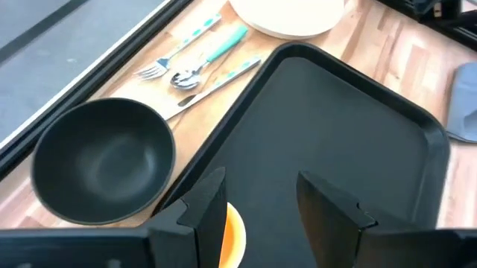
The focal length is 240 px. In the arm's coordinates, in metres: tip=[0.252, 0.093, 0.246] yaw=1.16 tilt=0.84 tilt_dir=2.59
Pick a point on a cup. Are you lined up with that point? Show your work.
Cup: at (232, 234)
Going straight down, the gripper lands at: (219, 236)
Error right in the image ~ 0.010 m
Error up in the image ~ -0.005 m
Image right, in the arm's axes = (cos(yaw), sin(yaw)) = (cos(1.16), sin(1.16)) = (0.399, 0.917)
Image up, in the arm's axes = (-sin(yaw), cos(yaw)) = (-0.917, 0.399)
Move = error right * image right + error up * image up = 0.010 * (0.399, 0.917) + (-0.005) * (-0.917, 0.399) = (0.009, 0.007) m
Target = tip + move = (0.252, 0.093) + (0.009, 0.007) = (0.261, 0.100) m
Length of the move = sqrt(0.009**2 + 0.007**2) = 0.011 m
Lined up (within 0.02 m)? 0.011 < 0.02, so yes
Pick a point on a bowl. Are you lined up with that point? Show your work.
Bowl: at (104, 170)
Going straight down, the gripper lands at: (219, 236)
Error right in the image ~ -0.169 m
Error up in the image ~ 0.081 m
Image right, in the arm's axes = (cos(yaw), sin(yaw)) = (cos(1.16), sin(1.16)) = (0.399, 0.917)
Image up, in the arm's axes = (-sin(yaw), cos(yaw)) = (-0.917, 0.399)
Move = error right * image right + error up * image up = -0.169 * (0.399, 0.917) + 0.081 * (-0.917, 0.399) = (-0.142, -0.123) m
Target = tip + move = (0.252, 0.093) + (-0.142, -0.123) = (0.110, -0.030) m
Length of the move = sqrt((-0.142)**2 + (-0.123)**2) = 0.188 m
Lined up (within 0.02 m)? 0.188 >= 0.02, so no
